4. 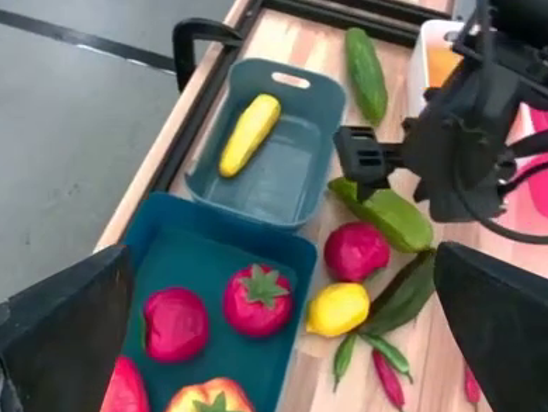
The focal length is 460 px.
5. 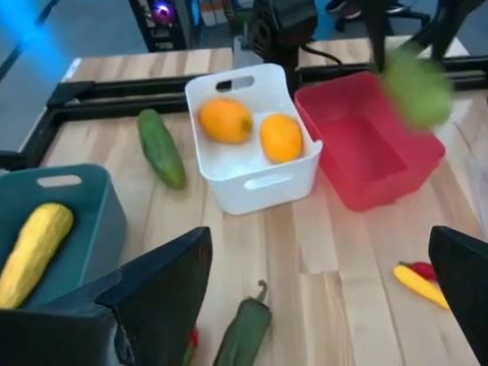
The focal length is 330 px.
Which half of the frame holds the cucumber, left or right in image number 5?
left
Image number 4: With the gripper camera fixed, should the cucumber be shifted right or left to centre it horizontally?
left
